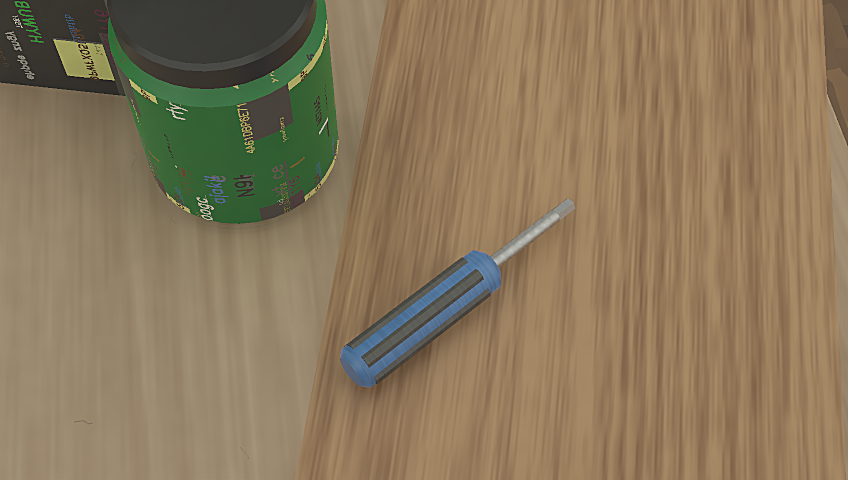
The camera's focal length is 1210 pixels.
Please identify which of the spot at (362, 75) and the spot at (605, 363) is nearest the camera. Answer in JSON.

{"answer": "spot at (605, 363)"}

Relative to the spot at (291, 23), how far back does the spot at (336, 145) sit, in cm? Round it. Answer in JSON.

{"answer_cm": 9}

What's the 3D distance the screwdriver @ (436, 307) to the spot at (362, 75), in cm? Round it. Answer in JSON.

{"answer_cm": 15}

